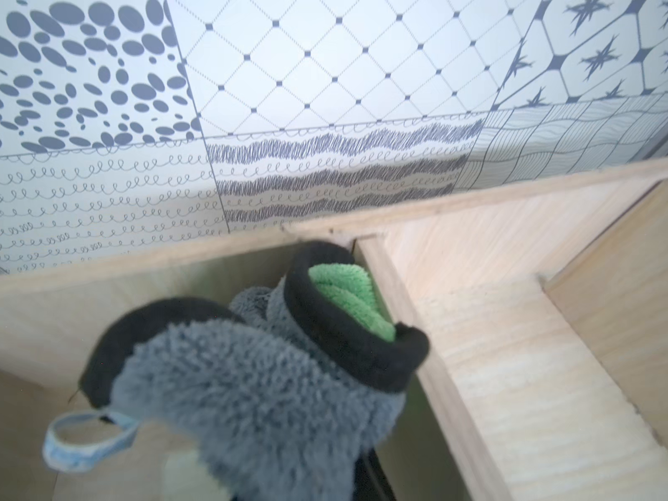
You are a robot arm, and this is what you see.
estimated depth of point x=521, y=472 (metres) = 0.179
point x=290, y=218 depth (from camera) (metres) = 0.499
point x=534, y=148 or point x=281, y=152 farther away = point x=534, y=148
est. distance point x=281, y=152 to point x=568, y=409 (metres) = 0.381
